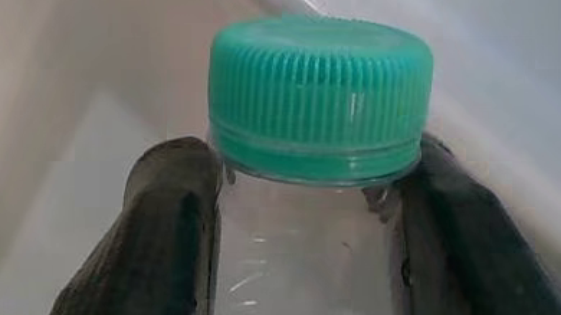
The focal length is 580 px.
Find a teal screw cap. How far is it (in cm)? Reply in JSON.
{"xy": [320, 99], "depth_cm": 7.1}
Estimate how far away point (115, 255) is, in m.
0.065
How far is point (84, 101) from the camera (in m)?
0.274
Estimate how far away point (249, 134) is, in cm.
7.6
